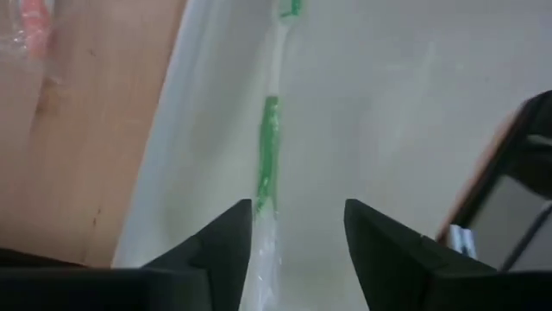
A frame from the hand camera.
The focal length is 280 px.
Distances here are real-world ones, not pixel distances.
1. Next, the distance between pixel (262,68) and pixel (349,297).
18.2 cm.
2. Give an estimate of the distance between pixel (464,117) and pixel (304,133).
11.3 cm.
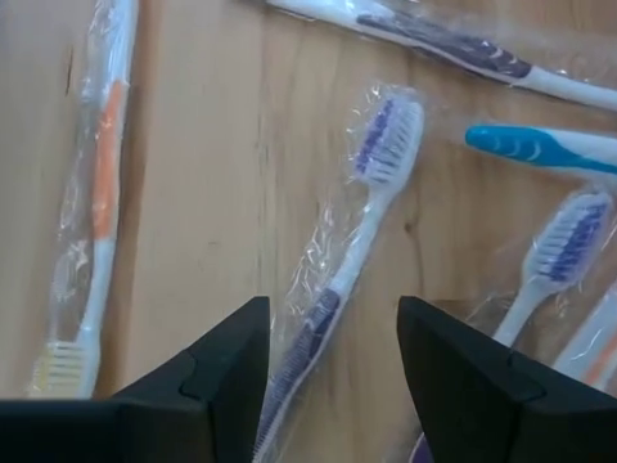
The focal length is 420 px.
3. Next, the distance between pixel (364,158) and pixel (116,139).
9.5 cm.
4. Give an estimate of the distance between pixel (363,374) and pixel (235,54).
12.5 cm.
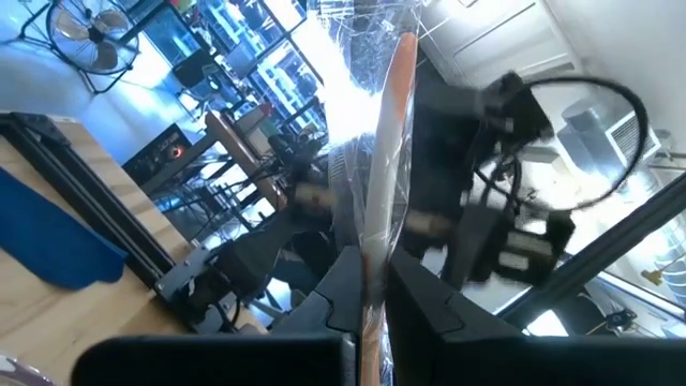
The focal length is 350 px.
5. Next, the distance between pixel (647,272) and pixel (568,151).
109.9 cm.
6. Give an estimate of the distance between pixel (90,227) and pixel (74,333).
17.5 cm.
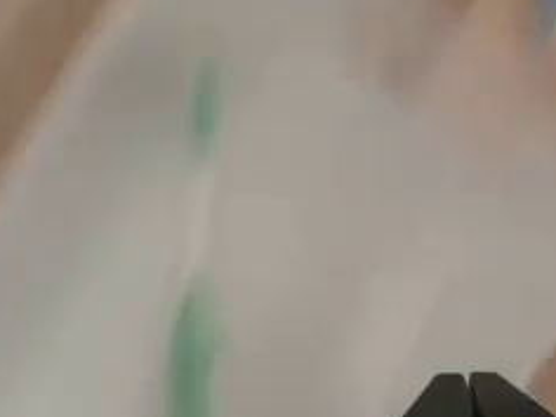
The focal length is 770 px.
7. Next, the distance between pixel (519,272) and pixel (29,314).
16.4 cm.
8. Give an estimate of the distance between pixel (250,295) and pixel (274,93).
6.3 cm.
